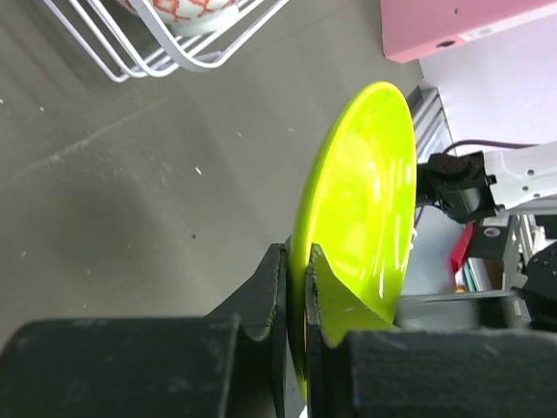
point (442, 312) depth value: 0.21 m.
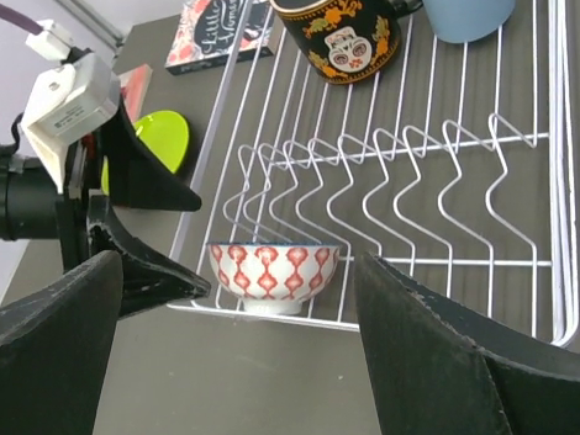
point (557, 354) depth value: 0.08 m.
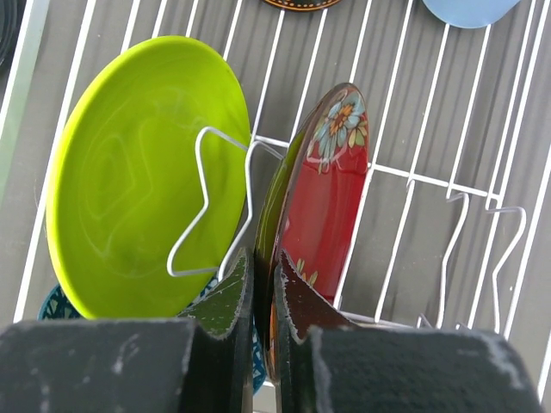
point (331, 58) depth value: 0.25 m.
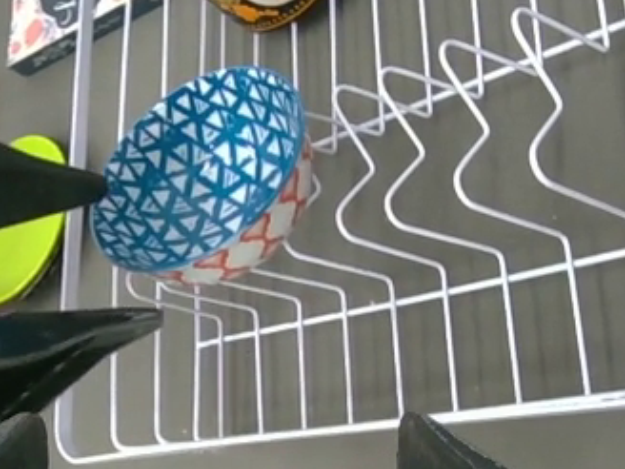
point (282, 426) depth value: 0.44 m.
